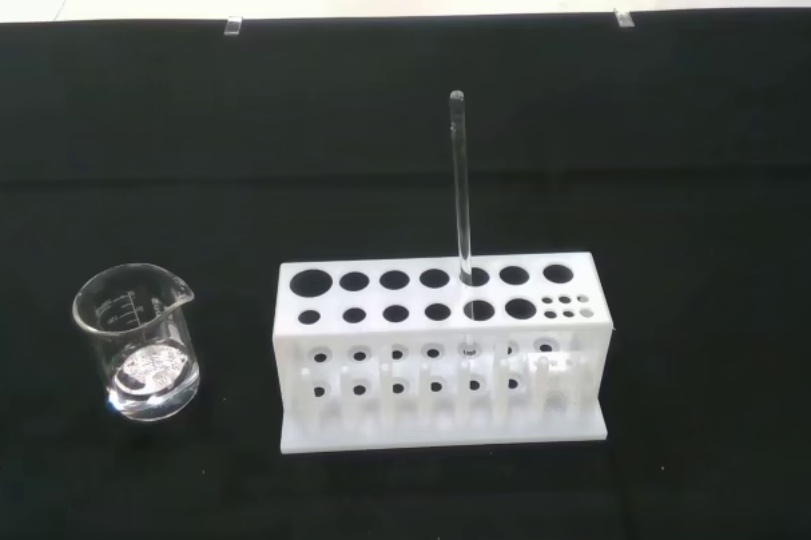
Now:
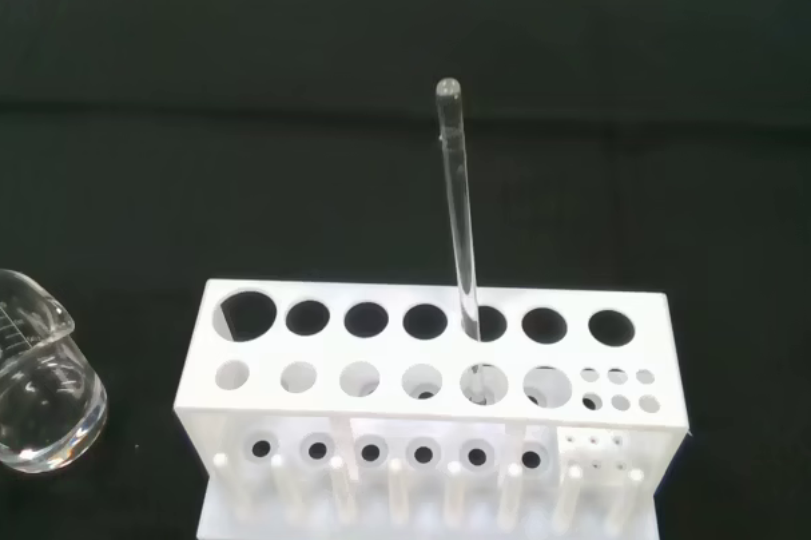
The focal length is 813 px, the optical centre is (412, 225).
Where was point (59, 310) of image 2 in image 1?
[182, 287]
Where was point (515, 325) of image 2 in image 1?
[495, 276]
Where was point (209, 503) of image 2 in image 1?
[286, 426]
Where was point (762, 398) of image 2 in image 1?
[666, 336]
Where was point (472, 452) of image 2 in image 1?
[469, 383]
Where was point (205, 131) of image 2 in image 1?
[241, 193]
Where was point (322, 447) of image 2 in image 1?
[362, 388]
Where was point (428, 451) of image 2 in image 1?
[438, 384]
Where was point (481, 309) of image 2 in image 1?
[472, 268]
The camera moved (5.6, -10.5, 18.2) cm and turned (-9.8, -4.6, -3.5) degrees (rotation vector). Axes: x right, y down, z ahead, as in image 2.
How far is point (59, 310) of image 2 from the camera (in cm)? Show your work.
Match in image 1: (182, 287)
Lens distortion: small
Corrected for the turn = (182, 287) rotated by (9.8, 4.6, 3.5) degrees = (252, 136)
Shift in x = 252 - 59 = 193 px
Pixels from centre = 252 - 412 = -160 px
Depth = (focal length · move right - pixels from centre · move ahead) / shift = (813 · 5.6 - (-160) · 18.2) / 193 = (4552.8 - (-2912)) / 193 = 7464.8 / 193 = 38.7 cm
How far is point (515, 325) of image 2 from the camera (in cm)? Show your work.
Match in image 1: (495, 276)
Lens distortion: small
Corrected for the turn = (495, 276) rotated by (9.8, 4.6, 3.5) degrees = (563, 143)
Shift in y = 143 - 325 = -182 px
Pixels from centre = 143 - 225 = -82 px
Depth = (focal length · move down - pixels from centre · move ahead) / shift = (813 · (-10.5) - (-82) · 18.2) / (-182) = (-8536.5 - (-1492.4)) / (-182) = -7044.1 / (-182) = 38.7 cm
